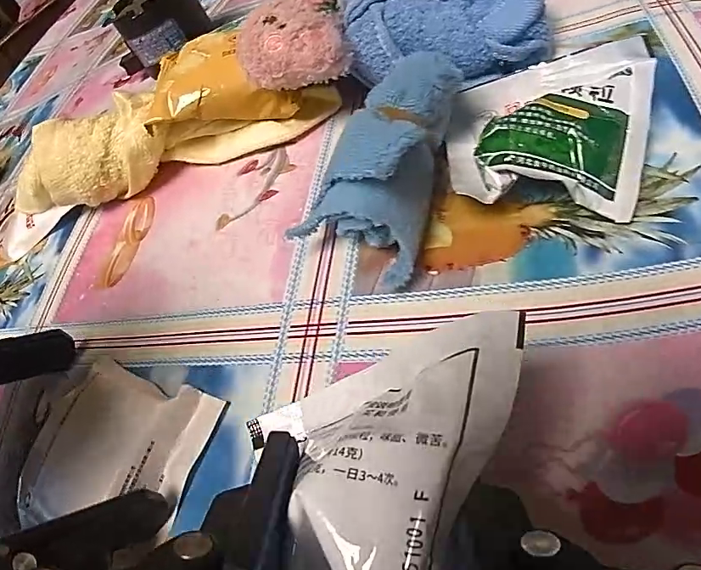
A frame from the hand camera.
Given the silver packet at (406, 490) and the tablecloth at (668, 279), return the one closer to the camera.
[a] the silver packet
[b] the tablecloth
a
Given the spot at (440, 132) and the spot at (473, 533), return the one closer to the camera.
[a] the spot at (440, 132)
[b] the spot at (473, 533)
b
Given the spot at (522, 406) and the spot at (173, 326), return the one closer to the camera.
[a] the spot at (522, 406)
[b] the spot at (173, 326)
a
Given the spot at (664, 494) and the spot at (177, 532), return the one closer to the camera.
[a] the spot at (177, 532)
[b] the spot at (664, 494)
b
